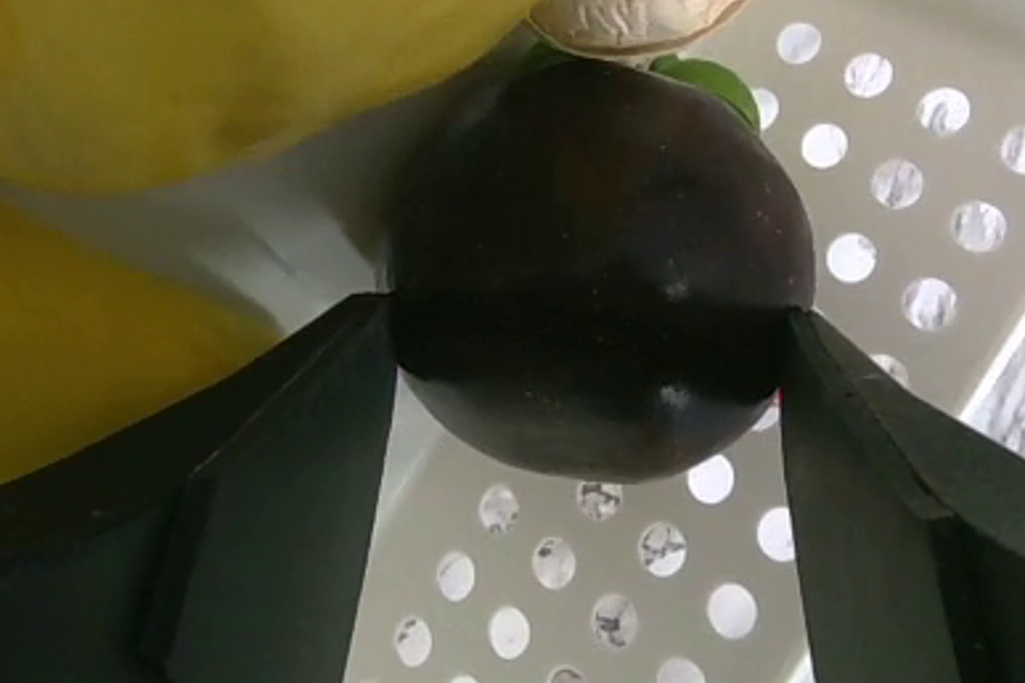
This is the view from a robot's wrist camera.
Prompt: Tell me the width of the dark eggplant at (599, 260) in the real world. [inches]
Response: 2.1 in

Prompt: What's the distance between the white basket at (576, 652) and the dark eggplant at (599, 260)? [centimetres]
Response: 8.8 cm

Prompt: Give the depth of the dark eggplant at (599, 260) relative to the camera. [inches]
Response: 4.9 in

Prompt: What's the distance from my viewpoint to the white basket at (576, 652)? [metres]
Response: 0.178 m

